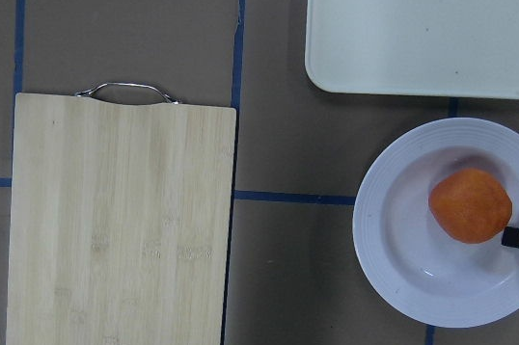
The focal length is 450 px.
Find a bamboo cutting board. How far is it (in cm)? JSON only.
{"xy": [122, 187], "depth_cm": 49.8}
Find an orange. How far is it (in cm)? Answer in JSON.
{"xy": [470, 203], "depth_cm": 45.2}
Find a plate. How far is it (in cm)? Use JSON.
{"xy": [440, 280], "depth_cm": 50.1}
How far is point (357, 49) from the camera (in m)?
0.489
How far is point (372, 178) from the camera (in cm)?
47.0
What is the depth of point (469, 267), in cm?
50.4
